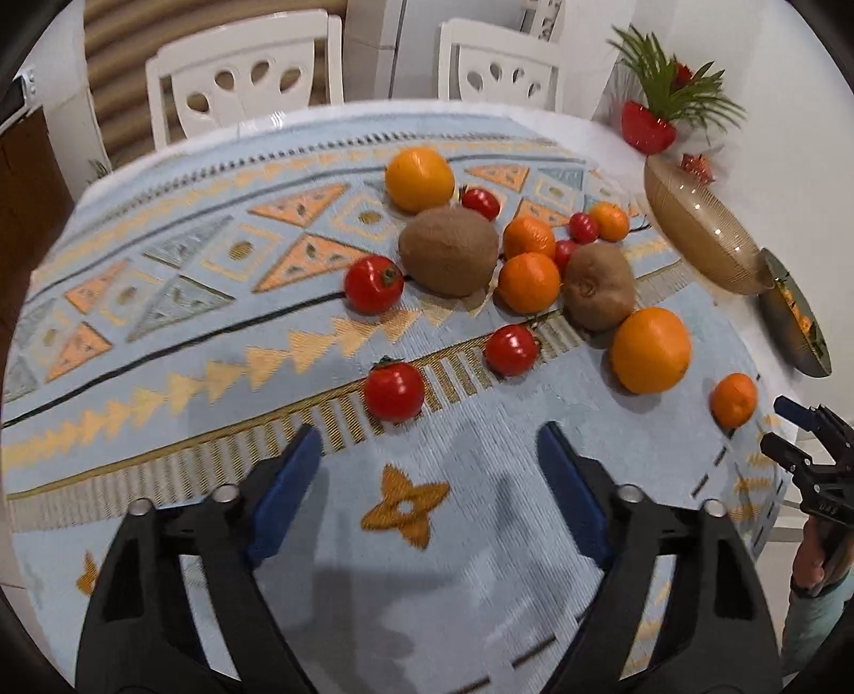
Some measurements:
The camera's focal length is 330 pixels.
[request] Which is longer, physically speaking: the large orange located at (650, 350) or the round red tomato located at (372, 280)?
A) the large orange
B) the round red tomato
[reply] A
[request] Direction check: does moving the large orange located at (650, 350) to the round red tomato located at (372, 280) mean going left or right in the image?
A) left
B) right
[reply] A
